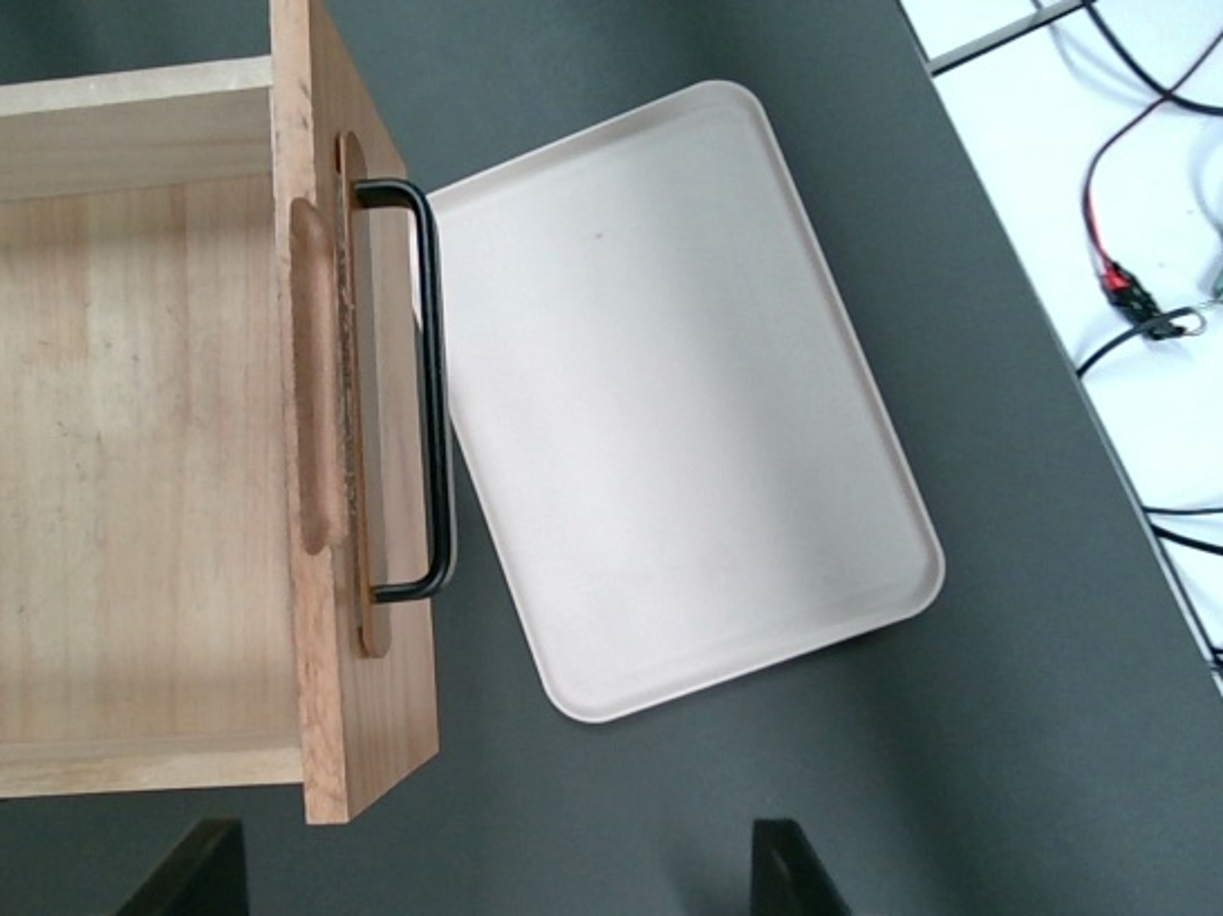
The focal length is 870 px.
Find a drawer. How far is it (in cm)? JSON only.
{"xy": [63, 449], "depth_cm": 40.9}
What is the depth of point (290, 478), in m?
0.29
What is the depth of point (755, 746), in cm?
55.8
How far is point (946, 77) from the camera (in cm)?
58.4
